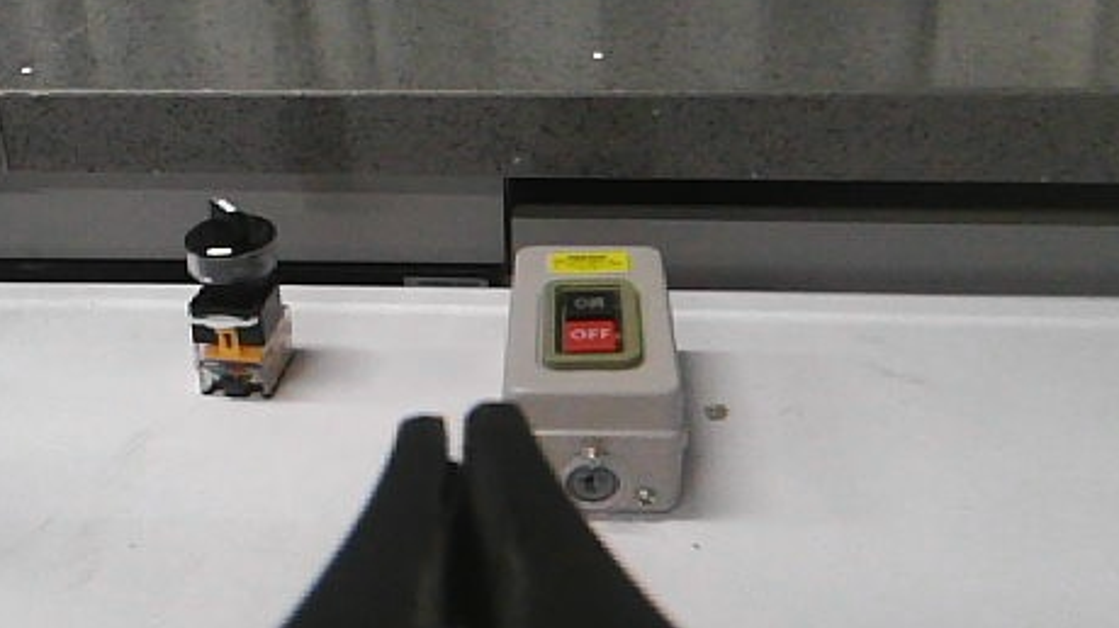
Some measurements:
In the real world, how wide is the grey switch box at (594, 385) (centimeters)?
The grey switch box at (594, 385): about 5.6 centimeters.
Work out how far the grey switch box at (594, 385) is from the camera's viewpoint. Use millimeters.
Around 379 millimeters.
